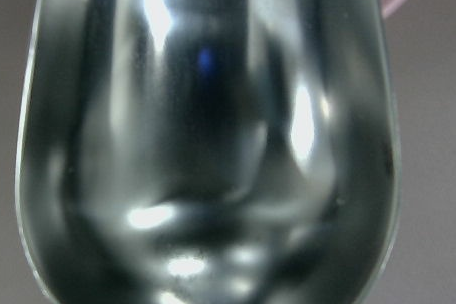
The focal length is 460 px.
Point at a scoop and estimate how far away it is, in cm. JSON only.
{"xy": [206, 156], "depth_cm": 15.2}
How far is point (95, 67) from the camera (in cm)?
16.7
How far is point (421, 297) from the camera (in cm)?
32.6
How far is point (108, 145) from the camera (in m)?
0.152
